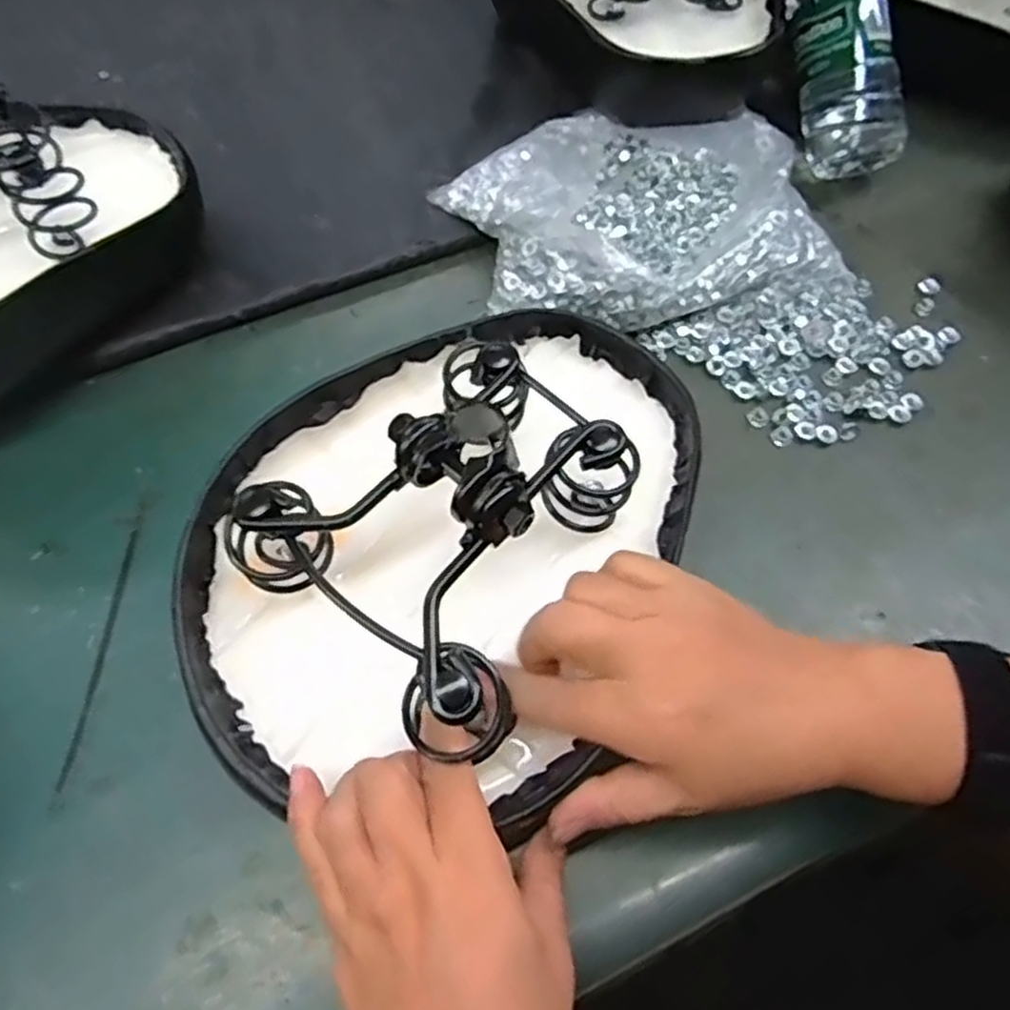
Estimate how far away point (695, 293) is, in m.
0.483
